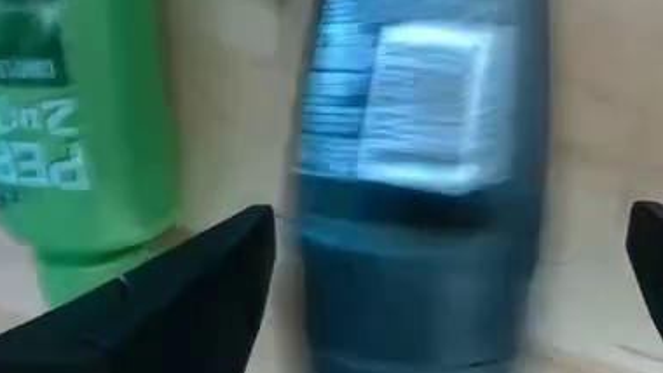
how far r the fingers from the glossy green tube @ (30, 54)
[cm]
8.3 centimeters

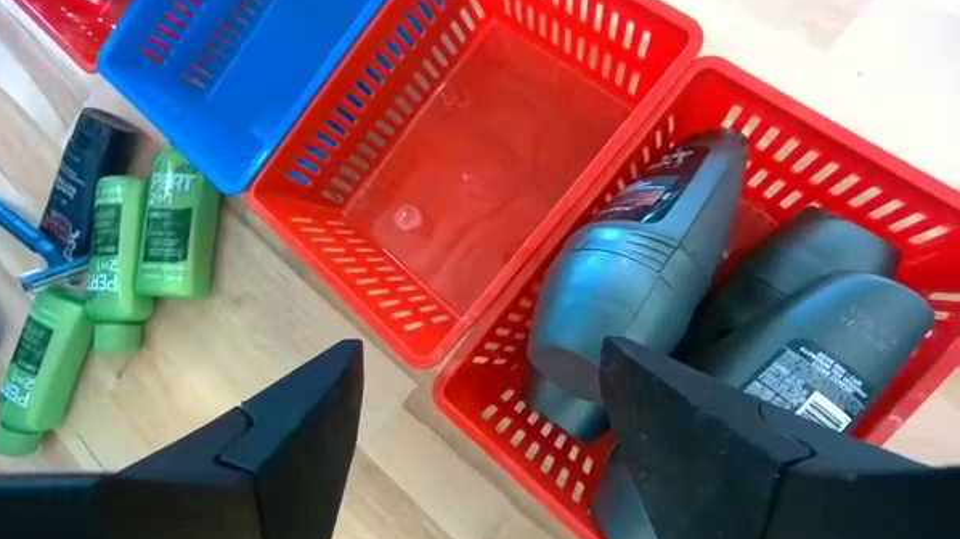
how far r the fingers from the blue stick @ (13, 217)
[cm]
36.2 centimeters

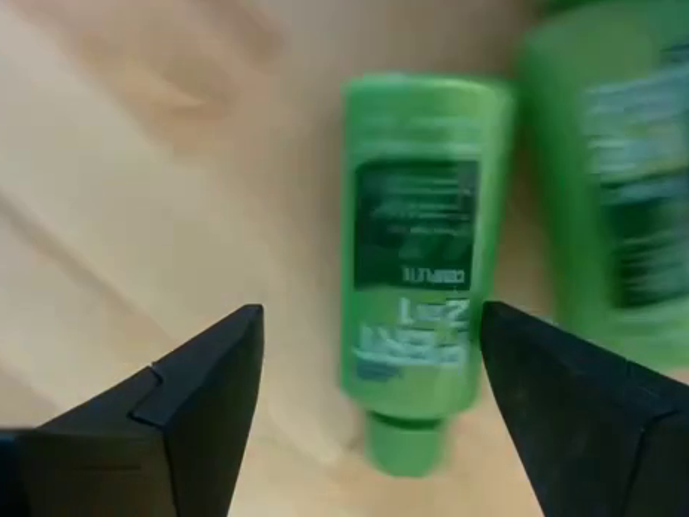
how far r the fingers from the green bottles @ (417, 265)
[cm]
1.7 centimeters

